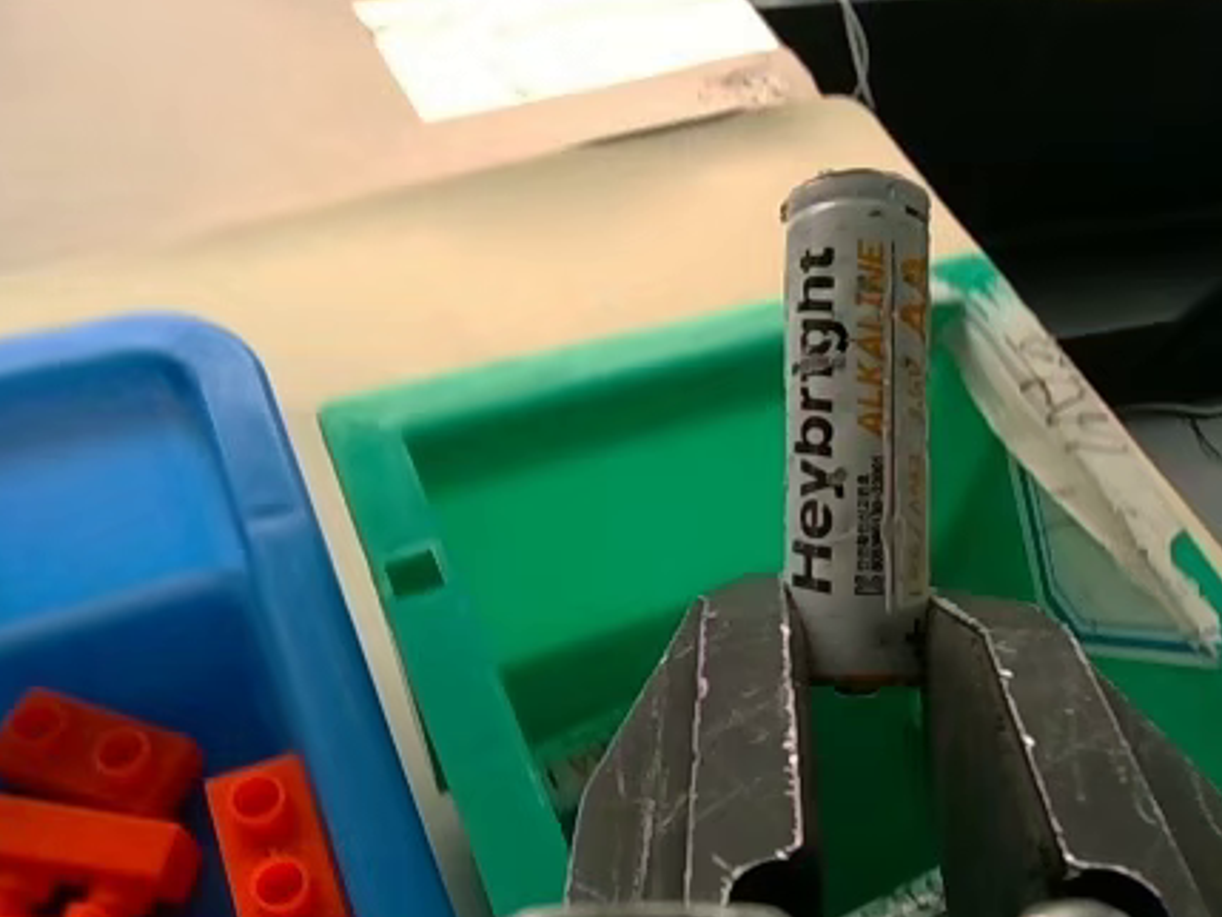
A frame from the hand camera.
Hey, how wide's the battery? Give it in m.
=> 0.013 metres
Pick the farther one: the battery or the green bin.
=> The green bin
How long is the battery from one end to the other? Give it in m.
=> 0.047 metres
